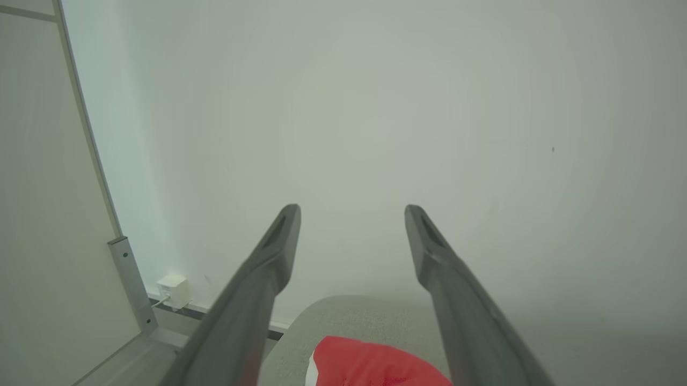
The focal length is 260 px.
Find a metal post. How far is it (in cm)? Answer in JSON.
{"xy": [131, 284], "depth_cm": 75.8}
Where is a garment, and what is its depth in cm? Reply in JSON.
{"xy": [376, 366], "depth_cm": 27.0}
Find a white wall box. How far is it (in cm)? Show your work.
Position in the image: (172, 291)
Edge pixels: (172, 275), (176, 310)
Size in the image = sqrt((176 - 172)^2 + (310 - 275)^2) = 35 px
Real size: about 11.6 cm
Depth = focal length * real size / size in the image = 260 * 11.6 / 35 = 86.2 cm
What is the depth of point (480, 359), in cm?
5.7
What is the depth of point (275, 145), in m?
0.608
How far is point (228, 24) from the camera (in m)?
0.569
